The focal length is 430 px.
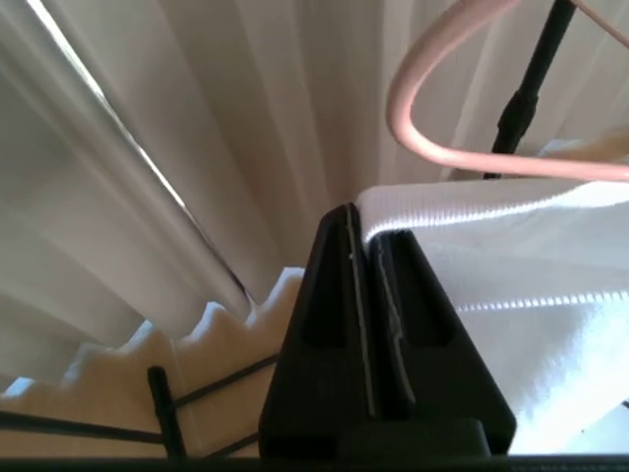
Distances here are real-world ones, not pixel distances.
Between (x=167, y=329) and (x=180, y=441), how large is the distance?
277 mm

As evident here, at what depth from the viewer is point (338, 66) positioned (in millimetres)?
658

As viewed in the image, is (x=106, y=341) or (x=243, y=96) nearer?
(x=243, y=96)

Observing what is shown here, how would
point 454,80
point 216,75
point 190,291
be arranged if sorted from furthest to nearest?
point 190,291 > point 454,80 > point 216,75

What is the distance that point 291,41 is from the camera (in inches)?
23.10

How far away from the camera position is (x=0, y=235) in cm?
67.7

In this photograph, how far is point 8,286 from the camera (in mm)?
781

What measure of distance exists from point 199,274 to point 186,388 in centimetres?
34.1

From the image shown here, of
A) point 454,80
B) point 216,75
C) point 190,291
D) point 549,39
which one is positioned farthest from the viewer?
point 190,291

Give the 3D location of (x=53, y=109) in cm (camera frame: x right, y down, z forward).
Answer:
(-33.4, -16.2, 55.0)

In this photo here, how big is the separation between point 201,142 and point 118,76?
0.17m

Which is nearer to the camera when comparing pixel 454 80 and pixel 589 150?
pixel 454 80

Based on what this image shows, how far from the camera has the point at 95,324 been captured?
1.04 m

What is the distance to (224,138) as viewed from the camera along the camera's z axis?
707mm

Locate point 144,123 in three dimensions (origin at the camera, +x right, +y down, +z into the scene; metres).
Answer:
(-0.237, -0.157, 0.601)

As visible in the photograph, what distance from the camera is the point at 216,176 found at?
76.8 centimetres

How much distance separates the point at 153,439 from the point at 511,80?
1127 millimetres

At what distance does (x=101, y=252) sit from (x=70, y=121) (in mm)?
302

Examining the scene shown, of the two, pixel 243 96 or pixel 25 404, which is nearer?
pixel 243 96

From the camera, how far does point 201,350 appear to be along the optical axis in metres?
1.19

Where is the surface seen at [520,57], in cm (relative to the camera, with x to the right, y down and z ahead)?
(40.1, -34.9, 81.3)

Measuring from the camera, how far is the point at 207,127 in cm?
66.7

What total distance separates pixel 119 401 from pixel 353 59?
103.9 cm
